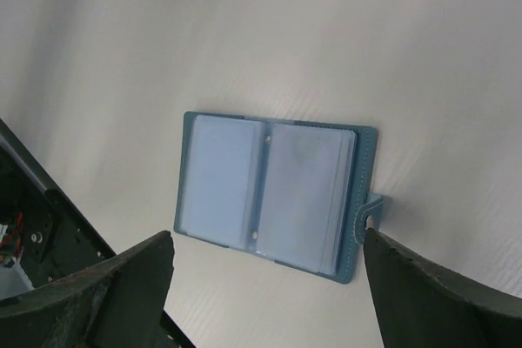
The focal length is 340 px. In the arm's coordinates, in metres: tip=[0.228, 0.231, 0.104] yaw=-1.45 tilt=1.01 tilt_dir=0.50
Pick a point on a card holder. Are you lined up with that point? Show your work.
Card holder: pixel (273, 189)
Where the gripper would land if it went straight down: (334, 227)
Error right in the image ≈ -0.046 m
Error up in the image ≈ 0.025 m
Image right, in the arm's axes = (cos(yaw), sin(yaw)) = (cos(-1.45), sin(-1.45)) = (0.121, -0.993)
Image up, in the arm's axes = (-sin(yaw), cos(yaw)) = (0.993, 0.121)
Move = error right * image right + error up * image up = -0.046 * (0.121, -0.993) + 0.025 * (0.993, 0.121) = (0.019, 0.049) m
Goal = tip + move = (0.228, 0.231) + (0.019, 0.049) = (0.247, 0.280) m
Length of the move = sqrt(0.019^2 + 0.049^2) = 0.053 m
Lined up (within 0.02 m)? 0.053 >= 0.02, so no
